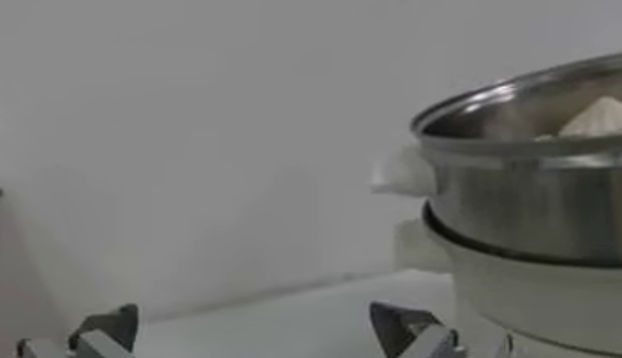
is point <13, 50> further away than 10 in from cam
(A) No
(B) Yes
B
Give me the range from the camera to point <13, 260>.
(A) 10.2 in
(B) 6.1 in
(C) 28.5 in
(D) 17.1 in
C
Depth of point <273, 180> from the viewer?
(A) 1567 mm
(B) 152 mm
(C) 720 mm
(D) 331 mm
C
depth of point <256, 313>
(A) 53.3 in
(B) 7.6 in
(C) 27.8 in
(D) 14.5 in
C
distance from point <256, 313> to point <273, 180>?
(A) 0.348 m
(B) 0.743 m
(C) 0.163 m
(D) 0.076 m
C
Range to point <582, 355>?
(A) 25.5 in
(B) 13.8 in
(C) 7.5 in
B
